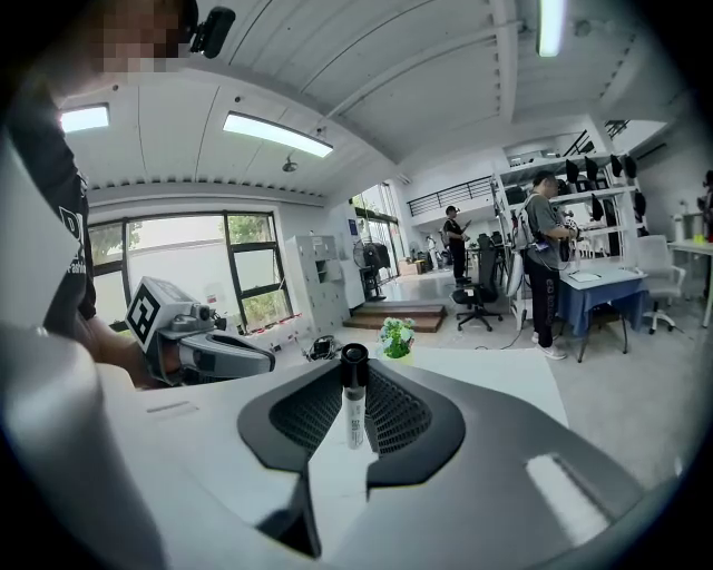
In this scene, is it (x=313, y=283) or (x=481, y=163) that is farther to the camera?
(x=481, y=163)

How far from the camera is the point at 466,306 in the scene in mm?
2417

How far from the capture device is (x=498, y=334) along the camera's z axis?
5.191ft

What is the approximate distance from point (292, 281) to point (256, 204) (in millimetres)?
1557

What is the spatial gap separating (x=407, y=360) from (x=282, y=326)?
260.5cm

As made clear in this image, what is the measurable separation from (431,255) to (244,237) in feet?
16.90

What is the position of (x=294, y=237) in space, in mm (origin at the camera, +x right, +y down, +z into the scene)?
(-1061, -702, 2702)

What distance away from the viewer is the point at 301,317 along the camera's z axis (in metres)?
2.87

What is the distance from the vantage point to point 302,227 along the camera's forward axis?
10.875 ft

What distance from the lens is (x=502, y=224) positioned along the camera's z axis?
185.1 cm

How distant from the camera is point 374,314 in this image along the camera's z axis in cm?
312.7

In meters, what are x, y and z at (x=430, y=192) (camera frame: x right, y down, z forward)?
(2.342, -2.781, 4.753)

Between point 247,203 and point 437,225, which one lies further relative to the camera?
point 437,225

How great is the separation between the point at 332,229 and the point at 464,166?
4.54m

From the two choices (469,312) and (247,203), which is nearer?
(469,312)

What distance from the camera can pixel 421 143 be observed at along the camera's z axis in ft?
7.13

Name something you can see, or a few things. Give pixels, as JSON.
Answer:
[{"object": "pen", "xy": [354, 404]}]

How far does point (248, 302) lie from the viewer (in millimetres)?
2655
